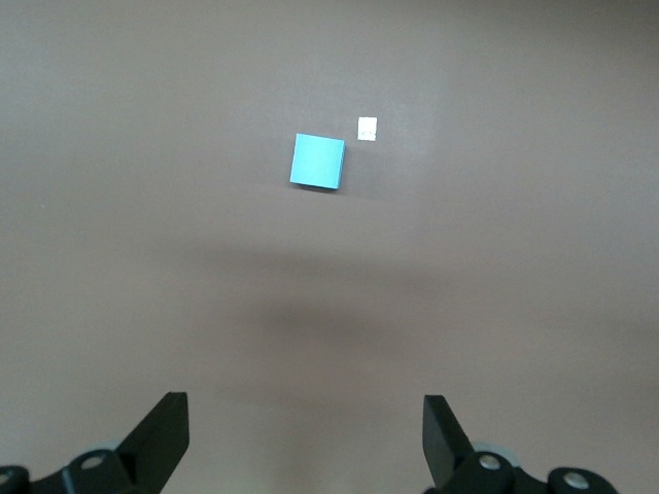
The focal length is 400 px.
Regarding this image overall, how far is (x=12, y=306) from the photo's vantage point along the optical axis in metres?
0.598

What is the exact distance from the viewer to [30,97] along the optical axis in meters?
0.534

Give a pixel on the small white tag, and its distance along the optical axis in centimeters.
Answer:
[367,129], 53.4 centimeters

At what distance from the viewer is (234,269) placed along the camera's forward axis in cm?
58.0

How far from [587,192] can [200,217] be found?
0.541 metres

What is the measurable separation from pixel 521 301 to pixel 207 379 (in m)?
0.489

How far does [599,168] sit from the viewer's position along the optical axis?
0.540 metres

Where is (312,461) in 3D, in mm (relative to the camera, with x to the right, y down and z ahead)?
(-33, 339, 641)

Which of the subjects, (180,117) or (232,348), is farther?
(232,348)

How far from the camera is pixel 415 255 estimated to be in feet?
1.873

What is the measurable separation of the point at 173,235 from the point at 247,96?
221mm

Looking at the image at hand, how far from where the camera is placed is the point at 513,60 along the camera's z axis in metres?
0.512

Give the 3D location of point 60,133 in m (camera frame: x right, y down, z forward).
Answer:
(-0.375, -0.163, 0.544)

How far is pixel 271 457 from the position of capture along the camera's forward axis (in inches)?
25.23

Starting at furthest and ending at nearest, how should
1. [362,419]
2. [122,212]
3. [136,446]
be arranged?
[362,419]
[122,212]
[136,446]

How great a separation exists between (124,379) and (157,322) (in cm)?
11.1

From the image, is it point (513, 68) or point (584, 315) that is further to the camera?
point (584, 315)

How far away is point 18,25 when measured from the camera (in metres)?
0.516
